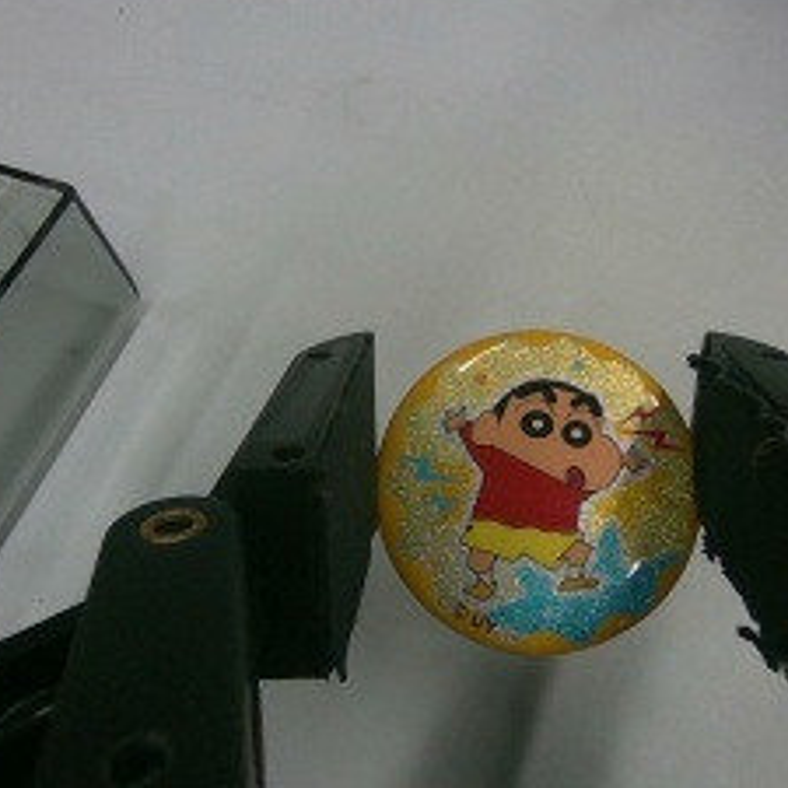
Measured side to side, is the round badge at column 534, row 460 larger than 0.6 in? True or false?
true
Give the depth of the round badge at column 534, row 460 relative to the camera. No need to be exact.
approximately 9 cm
